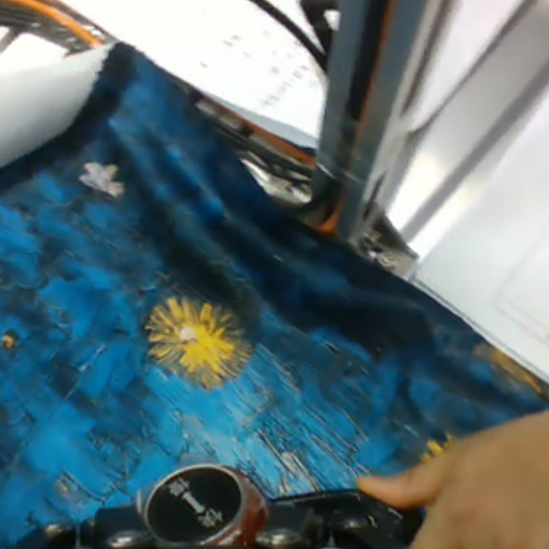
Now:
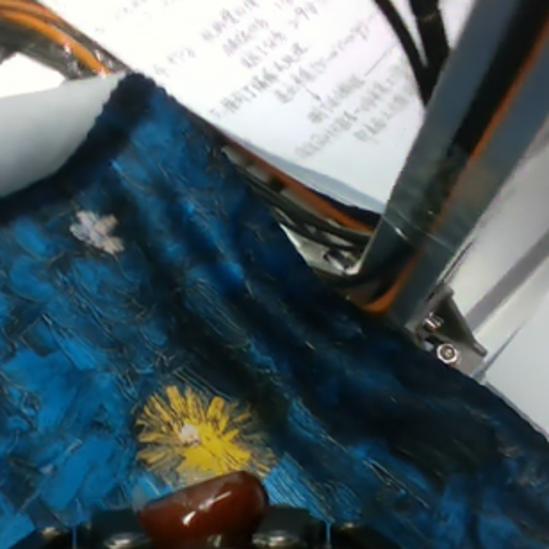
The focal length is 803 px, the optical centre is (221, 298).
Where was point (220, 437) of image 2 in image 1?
[211, 335]
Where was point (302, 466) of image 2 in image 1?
[272, 352]
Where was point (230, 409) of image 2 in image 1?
[216, 312]
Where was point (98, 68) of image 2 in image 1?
[92, 41]
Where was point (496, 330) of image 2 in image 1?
[427, 237]
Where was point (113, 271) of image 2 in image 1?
[117, 210]
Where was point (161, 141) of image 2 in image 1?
[146, 99]
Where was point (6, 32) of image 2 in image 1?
[13, 14]
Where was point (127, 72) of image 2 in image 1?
[114, 42]
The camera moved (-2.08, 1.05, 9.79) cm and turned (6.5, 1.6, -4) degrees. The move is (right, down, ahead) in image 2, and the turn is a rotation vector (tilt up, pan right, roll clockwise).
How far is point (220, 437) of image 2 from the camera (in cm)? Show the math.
In image 1: (211, 335)
Lens distortion: small
Without the rotation = (211, 335) rotated by (-6.5, -1.6, 4) degrees = (183, 426)
Disparity in x = 183 - 220 = -37 px
Pixels from centre = 183 - 221 = -38 px
Depth = (focal length * move right - pixels from centre * move ahead) / disparity = (803 * (-2.08) - (-38) * 9.79) / (-37) = (-1670.24 - (-372.02)) / (-37) = -1298.22 / (-37) = 35.1 cm
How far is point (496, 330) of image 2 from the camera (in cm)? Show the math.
In image 1: (427, 237)
Lens distortion: small
Without the rotation = (427, 237) rotated by (-6.5, -1.6, 4) degrees = (404, 342)
Disparity in x = 404 - 496 = -92 px
Pixels from centre = 404 - 221 = 183 px
Depth = (focal length * move right - pixels from centre * move ahead) / disparity = (803 * (-2.08) - 183 * 9.79) / (-92) = (-1670.24 - 1791.57) / (-92) = -3461.81 / (-92) = 37.6 cm
